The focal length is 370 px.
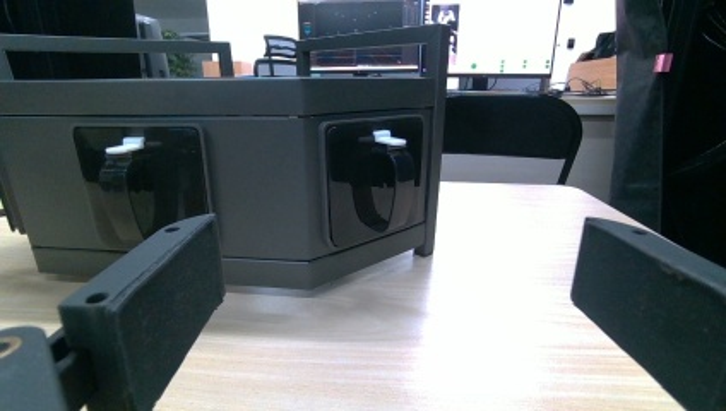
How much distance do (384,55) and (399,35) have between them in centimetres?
182.8

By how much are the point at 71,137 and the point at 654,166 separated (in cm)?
150.4

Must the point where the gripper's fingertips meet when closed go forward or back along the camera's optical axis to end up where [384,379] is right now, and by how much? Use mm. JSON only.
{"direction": "forward", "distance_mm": 26}

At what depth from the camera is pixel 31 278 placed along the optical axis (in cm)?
21.3

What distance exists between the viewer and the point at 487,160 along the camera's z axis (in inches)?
38.36

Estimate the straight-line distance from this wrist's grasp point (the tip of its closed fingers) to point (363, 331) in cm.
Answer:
7.4

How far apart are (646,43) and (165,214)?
1.511m

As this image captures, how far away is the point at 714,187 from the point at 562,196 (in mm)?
1148

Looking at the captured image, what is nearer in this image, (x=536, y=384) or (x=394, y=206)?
(x=536, y=384)

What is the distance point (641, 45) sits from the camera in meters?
1.196

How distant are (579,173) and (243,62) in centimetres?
342.8

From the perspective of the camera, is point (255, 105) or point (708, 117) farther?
point (708, 117)

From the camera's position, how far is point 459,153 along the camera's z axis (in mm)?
1026

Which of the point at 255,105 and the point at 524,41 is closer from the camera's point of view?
the point at 255,105

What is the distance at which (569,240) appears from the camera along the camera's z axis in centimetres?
27.1

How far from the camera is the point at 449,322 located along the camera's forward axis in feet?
0.566

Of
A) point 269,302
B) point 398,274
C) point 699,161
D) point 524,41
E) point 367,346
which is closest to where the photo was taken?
point 367,346

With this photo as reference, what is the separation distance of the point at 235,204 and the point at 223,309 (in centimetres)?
5.3

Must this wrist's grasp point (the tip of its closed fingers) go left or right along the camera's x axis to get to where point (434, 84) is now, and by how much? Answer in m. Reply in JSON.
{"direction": "right", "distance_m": 0.030}

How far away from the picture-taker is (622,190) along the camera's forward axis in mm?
1191

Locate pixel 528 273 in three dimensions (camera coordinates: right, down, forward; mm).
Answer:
(99, 40, 221)

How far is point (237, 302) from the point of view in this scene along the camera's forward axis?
7.40 inches

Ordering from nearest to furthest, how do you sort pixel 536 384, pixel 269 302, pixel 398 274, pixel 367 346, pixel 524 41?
1. pixel 536 384
2. pixel 367 346
3. pixel 269 302
4. pixel 398 274
5. pixel 524 41

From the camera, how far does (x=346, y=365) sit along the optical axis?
145 millimetres

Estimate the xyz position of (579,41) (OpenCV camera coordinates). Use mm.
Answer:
(1648, -1239, 2803)

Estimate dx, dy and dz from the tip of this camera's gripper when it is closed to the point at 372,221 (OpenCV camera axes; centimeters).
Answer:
(-0.4, 0.2, 7.6)

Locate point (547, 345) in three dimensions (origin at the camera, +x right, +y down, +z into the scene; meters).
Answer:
(0.079, 0.060, 0.158)
